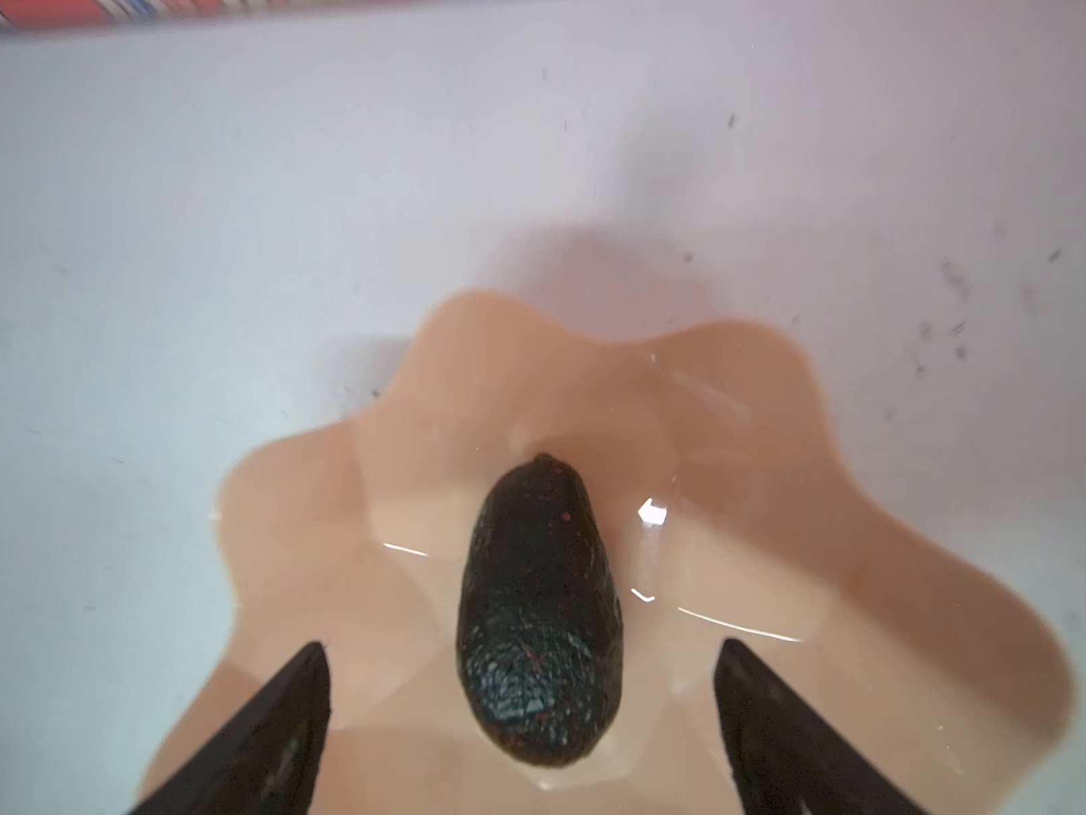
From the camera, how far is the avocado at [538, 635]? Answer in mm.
Depth: 140 mm.
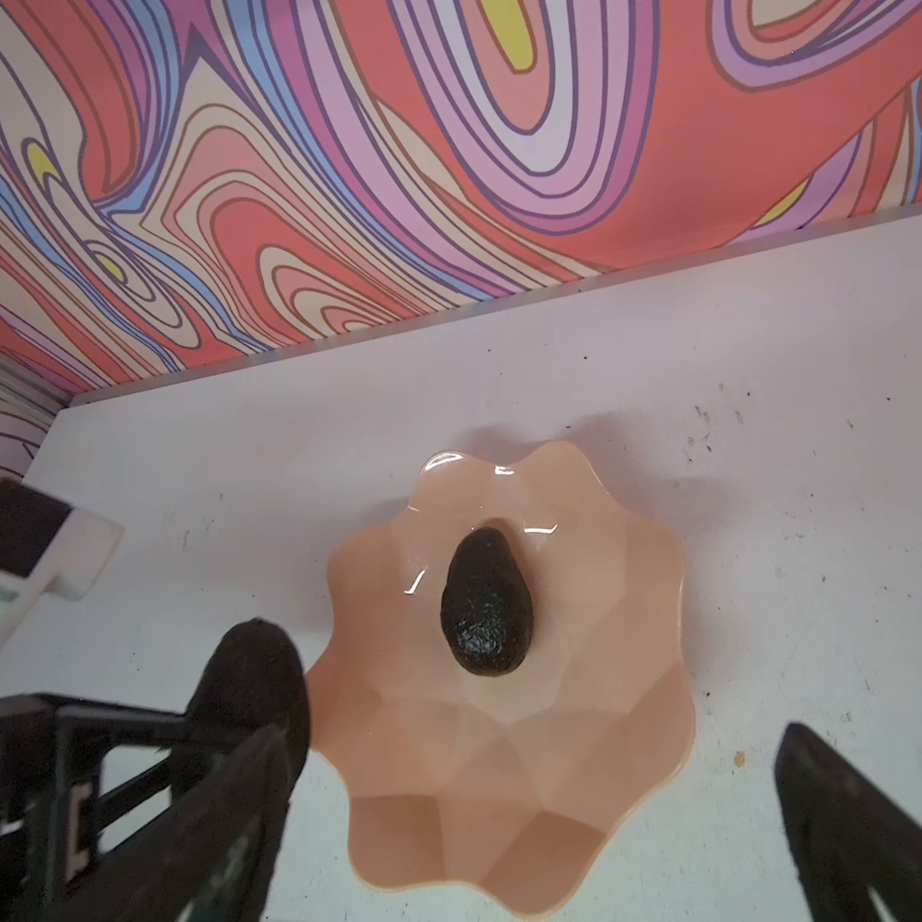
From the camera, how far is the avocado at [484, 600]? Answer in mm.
Depth: 323 mm.
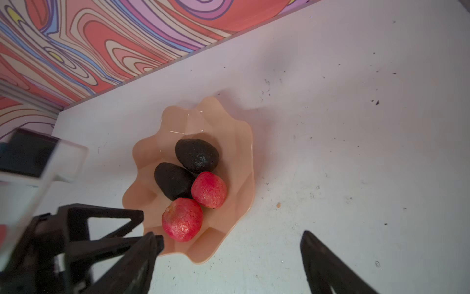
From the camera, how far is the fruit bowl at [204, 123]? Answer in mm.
Depth: 322 mm.
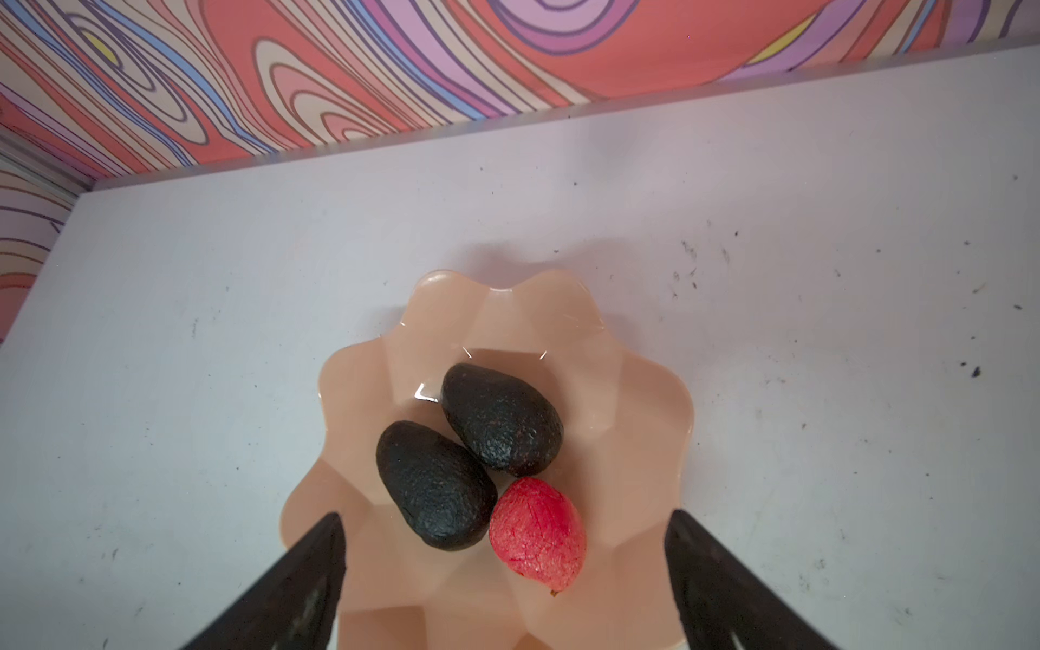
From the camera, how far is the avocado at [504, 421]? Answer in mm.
Depth: 224 mm.
